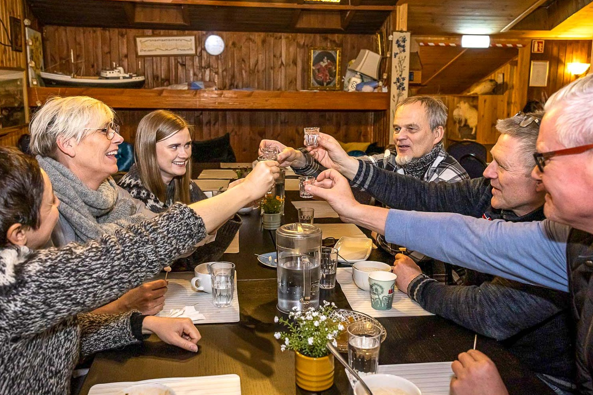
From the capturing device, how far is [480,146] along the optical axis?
15.5 ft

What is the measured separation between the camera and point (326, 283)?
1.72 meters

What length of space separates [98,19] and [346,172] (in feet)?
19.8

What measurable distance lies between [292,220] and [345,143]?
488 cm

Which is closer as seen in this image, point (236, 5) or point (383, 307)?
point (383, 307)

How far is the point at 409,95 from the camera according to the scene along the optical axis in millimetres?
8058

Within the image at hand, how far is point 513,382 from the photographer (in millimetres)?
1144

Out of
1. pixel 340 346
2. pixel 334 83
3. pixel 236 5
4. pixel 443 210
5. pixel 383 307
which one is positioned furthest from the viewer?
pixel 334 83

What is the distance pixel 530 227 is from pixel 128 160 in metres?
5.78

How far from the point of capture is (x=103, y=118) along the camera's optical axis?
2028 mm

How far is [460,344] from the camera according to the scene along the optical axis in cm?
134

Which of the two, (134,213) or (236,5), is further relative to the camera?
(236,5)

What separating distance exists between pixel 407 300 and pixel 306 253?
38cm

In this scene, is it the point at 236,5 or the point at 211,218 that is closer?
the point at 211,218

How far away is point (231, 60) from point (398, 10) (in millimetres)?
2493

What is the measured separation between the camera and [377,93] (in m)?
6.97

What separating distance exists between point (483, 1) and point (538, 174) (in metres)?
6.96

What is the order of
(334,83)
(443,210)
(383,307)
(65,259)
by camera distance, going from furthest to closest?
(334,83), (443,210), (383,307), (65,259)

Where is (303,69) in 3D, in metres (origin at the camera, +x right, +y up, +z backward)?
(0.11, 1.93, -7.72)

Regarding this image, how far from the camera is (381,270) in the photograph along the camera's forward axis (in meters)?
1.76

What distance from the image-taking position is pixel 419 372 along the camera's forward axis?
1185 millimetres

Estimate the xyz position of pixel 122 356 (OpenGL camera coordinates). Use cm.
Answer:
(-44, -40, -129)

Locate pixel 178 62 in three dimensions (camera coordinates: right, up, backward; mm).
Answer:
(-1743, 1992, -7533)
